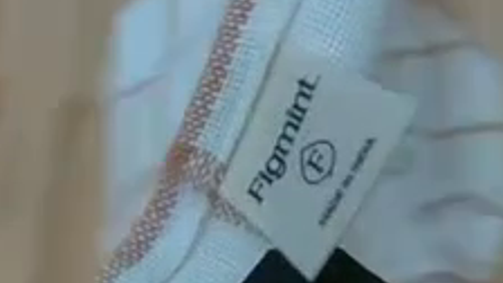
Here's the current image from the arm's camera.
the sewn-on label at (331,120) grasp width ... 1.9 centimeters
